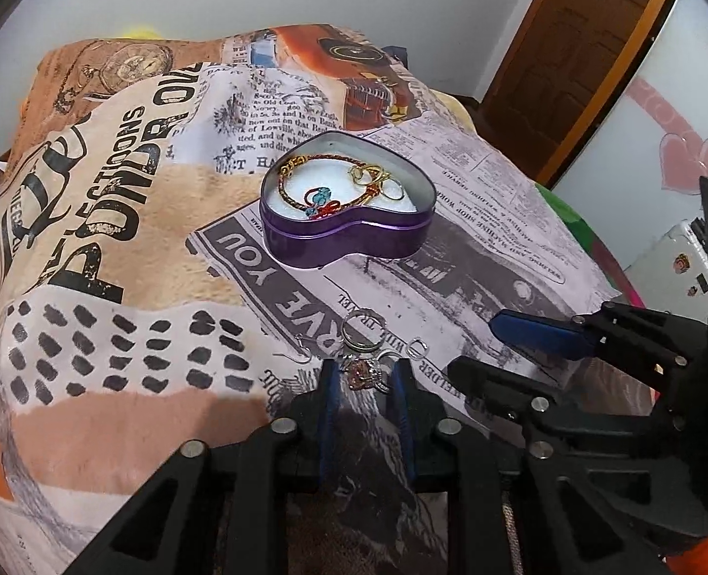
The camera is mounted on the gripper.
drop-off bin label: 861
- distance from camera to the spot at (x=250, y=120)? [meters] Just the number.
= 0.22
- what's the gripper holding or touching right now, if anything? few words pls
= Possibly a ring between the jaw tips
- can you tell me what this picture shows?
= Black robot grippers reach over a newspaper-print cover on which some rings and an open container of jewellery are lying.
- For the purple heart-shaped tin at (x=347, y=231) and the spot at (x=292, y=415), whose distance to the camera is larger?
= purple heart-shaped tin at (x=347, y=231)
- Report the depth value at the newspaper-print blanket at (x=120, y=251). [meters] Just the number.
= 0.12
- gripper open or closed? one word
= Open
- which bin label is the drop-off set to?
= The drop-off is set to bin label 861.
